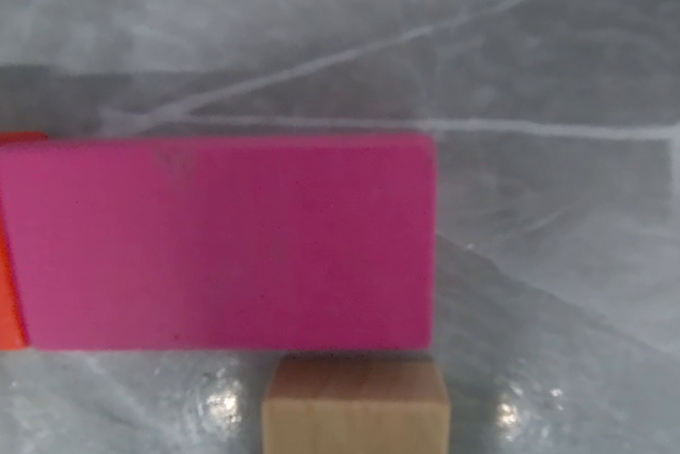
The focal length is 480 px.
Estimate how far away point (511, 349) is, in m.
0.085
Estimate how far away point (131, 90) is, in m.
0.076
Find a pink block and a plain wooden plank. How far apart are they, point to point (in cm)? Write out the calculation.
Pink block: pixel (187, 243), depth ≈ 6.8 cm
Plain wooden plank: pixel (357, 417), depth ≈ 7.6 cm
Difference across the image ≈ 3.5 cm
Depth difference = 7.6 − 6.8 = 0.8 cm
Straight-line distance = √(difference across the image² + depth difference²) = √(3.5² + 0.8²) = 3.6 cm
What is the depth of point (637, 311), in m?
0.083
